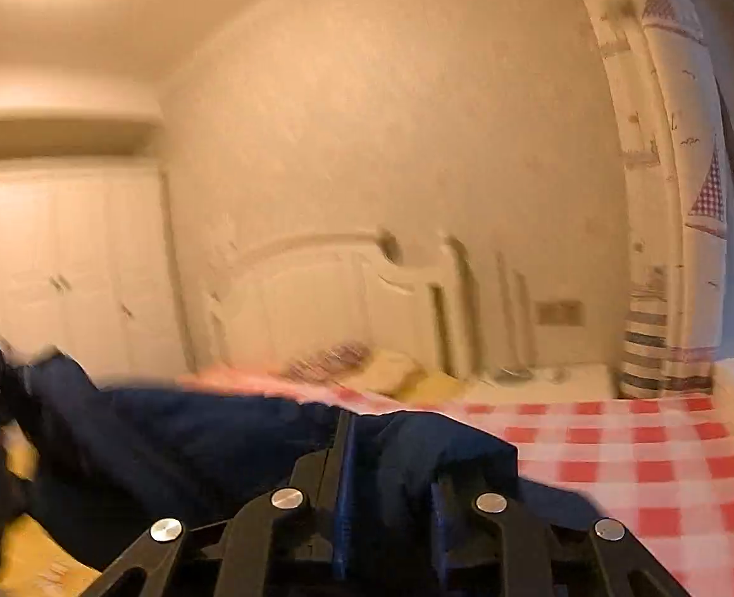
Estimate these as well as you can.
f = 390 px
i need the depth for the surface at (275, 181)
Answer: 1.940 m
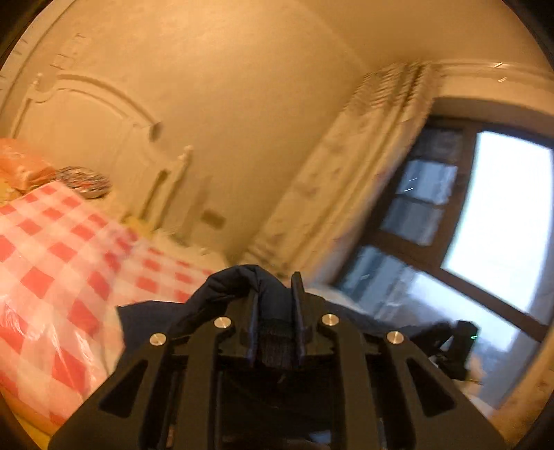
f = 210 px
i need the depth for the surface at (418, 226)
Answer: 1.072 m
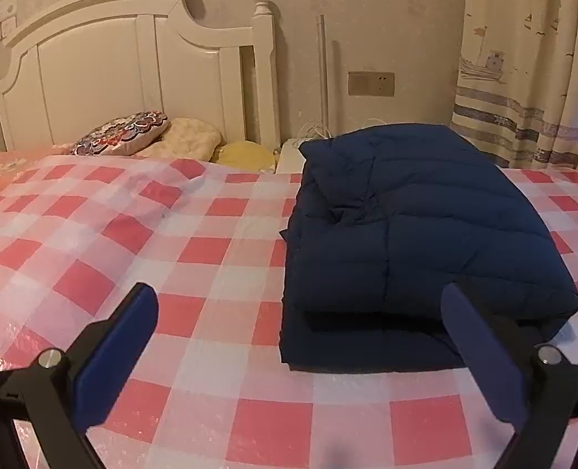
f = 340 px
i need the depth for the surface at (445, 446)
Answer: 0.196 m
